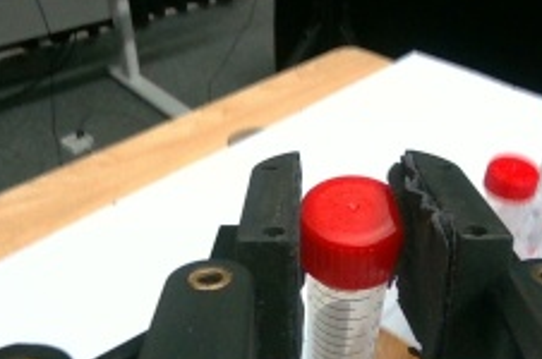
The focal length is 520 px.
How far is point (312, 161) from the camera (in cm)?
43.5
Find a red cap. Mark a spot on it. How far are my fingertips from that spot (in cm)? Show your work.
Where the fingertips would meet: at (346, 214), depth ≈ 11.4 cm
Red cap: at (348, 209), depth ≈ 8.8 cm
Forward = object depth - fingertip depth = 8.8 - 11.4 = -2.6 cm
Right of the fingertips ≈ -0.2 cm
Down from the fingertips ≈ -0.3 cm
Straight-line distance = √(forward² + right² + down²) = √((-2.6)² + (-0.2)² + (-0.3)²) = 2.6 cm
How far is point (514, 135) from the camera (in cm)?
47.7
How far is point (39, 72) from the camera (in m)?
1.93
